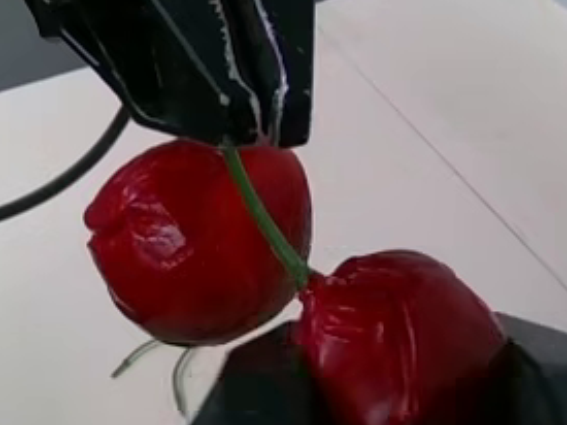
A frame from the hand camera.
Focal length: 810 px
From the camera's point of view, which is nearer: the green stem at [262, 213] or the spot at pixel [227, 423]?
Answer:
spot at pixel [227, 423]
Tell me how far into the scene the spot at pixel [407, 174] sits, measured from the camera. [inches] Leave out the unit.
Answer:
20.1
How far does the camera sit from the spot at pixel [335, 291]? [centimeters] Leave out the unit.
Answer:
8.6
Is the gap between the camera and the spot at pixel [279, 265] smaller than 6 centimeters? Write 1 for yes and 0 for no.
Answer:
0
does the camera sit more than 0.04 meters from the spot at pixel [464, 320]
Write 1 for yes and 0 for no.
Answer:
1
